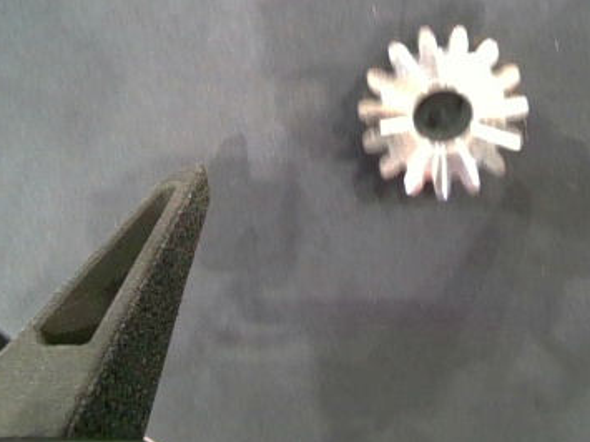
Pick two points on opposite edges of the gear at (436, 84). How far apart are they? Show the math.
Physical size ≈ 3.8 cm
Edge pixels: (424, 27), (457, 178)
Size in the image = √((457 − 424)² + (178 − 27)²) = 155 px
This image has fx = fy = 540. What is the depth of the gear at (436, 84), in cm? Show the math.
Distance from the camera = focal length × physical size ÷ size in the image = 540 × 3.8 ÷ 155 = 13.2 cm
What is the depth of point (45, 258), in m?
0.184
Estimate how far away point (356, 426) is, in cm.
20.1
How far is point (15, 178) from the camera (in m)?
0.174
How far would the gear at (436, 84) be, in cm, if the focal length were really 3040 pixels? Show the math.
Distance from the camera = focal length × physical size ÷ size in the image = 3040 × 3.8 ÷ 155 = 74.5 cm
